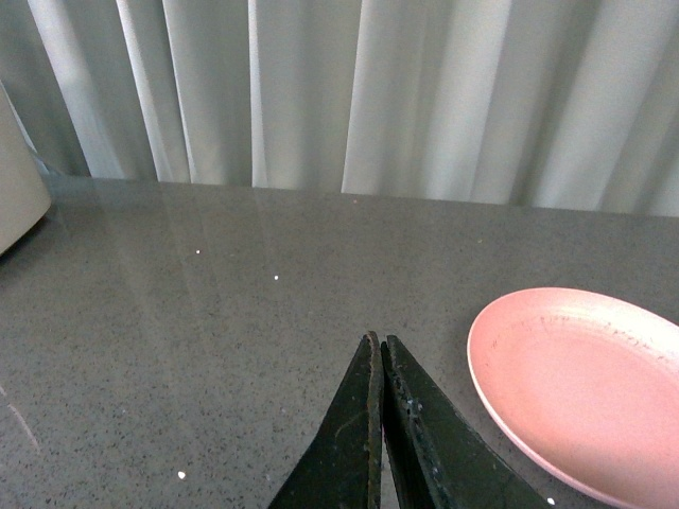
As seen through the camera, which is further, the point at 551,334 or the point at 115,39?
the point at 115,39

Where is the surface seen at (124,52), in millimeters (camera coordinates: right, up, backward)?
(-324, 315, -634)

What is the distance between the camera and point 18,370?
0.389 meters

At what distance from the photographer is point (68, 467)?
311 millimetres

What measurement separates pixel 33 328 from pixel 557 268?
598 mm

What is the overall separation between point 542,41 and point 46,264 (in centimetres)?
68.8

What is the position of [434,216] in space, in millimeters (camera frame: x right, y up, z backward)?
(143, 66, -635)

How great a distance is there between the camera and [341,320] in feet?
1.449

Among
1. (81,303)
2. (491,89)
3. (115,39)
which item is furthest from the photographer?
(115,39)

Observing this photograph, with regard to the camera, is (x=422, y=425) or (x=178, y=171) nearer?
(x=422, y=425)

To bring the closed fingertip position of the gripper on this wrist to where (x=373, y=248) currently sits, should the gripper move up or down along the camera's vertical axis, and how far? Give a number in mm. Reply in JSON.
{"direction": "up", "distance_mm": 37}

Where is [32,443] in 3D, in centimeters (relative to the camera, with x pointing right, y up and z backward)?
(-23.9, -14.3, -32.7)

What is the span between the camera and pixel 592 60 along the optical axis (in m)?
0.537

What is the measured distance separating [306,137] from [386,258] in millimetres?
250

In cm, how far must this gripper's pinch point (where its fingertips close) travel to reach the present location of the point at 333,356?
30.7

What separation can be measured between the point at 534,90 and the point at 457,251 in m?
0.241

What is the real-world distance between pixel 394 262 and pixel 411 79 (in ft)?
0.870

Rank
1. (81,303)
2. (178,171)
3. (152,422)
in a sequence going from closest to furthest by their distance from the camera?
1. (152,422)
2. (81,303)
3. (178,171)

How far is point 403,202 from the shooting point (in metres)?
0.678

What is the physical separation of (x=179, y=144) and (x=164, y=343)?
15.64 inches

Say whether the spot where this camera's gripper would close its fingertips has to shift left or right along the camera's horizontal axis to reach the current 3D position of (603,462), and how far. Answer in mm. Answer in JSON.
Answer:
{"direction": "right", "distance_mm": 186}

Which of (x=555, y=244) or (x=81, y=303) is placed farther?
(x=555, y=244)

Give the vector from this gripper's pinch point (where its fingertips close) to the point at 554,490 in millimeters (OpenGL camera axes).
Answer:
(143, -141, -195)

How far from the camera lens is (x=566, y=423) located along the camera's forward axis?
33.6cm

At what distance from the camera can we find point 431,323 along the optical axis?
43.8 centimetres

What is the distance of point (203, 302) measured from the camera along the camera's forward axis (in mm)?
469

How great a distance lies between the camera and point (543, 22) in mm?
514
